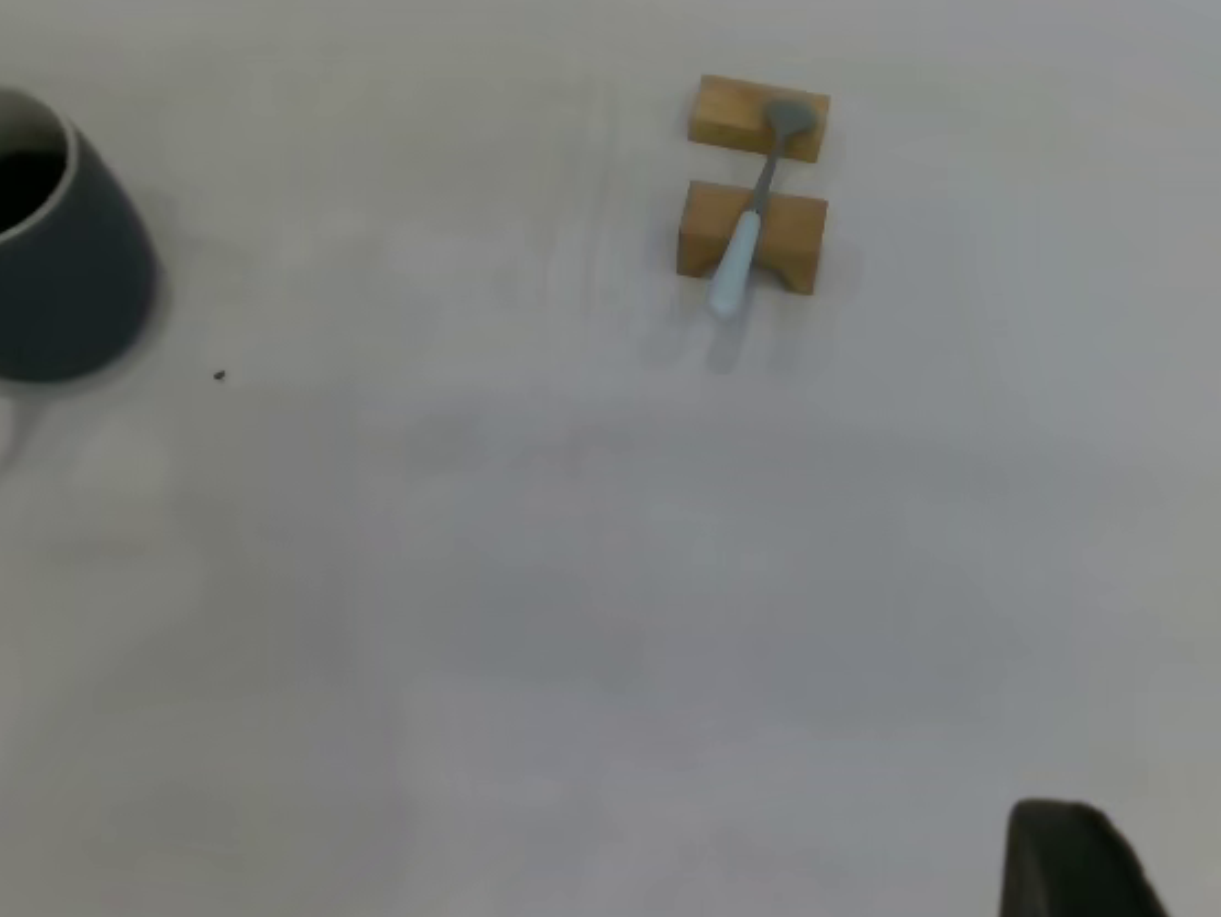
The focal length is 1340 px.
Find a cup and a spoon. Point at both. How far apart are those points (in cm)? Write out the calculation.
Cup: pixel (49, 276), depth ≈ 51.6 cm
Spoon: pixel (737, 261), depth ≈ 57.1 cm
Difference across the image ≈ 26.7 cm
Depth difference = 57.1 − 51.6 = 5.5 cm
Distance = √(difference across the image² + depth difference²) = √(26.7² + 5.5²) = 27.3 cm
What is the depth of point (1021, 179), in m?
0.643
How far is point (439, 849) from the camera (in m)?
0.476
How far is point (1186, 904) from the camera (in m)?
0.477
